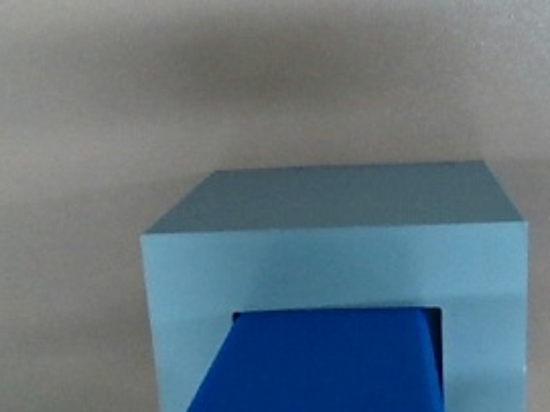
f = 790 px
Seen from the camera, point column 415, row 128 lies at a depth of 25.5 cm.
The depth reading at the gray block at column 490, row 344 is 18.7 cm.
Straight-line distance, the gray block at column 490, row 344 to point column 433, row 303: 1.8 cm.
